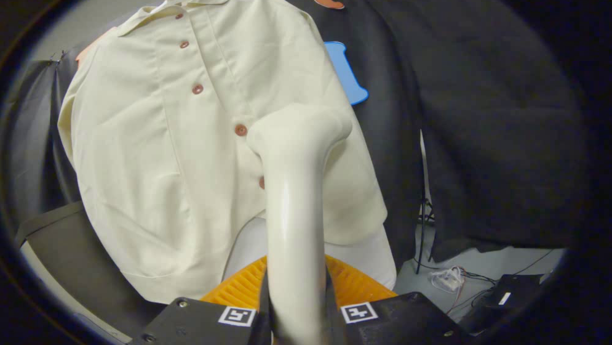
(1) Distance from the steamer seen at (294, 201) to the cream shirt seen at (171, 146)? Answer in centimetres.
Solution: 17.0cm
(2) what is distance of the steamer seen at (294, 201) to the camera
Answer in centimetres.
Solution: 10.9cm
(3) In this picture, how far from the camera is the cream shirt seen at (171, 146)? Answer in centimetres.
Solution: 18.6cm
